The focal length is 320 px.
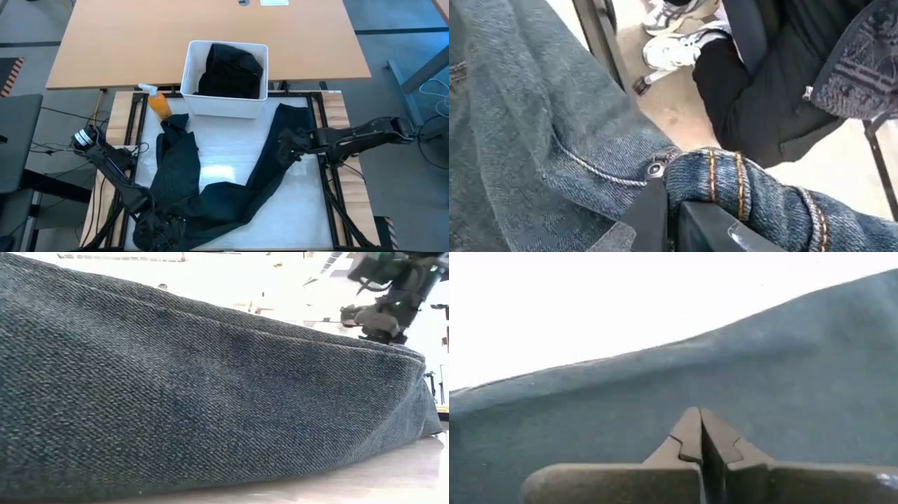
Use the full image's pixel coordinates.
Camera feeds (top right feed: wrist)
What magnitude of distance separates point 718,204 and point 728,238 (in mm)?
24

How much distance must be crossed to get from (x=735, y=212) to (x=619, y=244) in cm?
4.0

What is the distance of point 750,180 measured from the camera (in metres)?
0.096

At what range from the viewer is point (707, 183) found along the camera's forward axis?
3.64 inches

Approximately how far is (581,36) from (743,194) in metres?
0.173

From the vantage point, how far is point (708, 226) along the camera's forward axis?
0.072 meters

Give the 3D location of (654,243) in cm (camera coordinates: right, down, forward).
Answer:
(-0.4, 2.4, 6.3)

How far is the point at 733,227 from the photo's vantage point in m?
0.071

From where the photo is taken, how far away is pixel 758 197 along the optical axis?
3.73 inches

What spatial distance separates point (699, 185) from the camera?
0.092 m

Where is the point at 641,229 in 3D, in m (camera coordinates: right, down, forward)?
(-0.007, 0.023, 0.069)

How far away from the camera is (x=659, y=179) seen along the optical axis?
107 mm

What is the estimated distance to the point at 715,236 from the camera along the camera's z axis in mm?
67
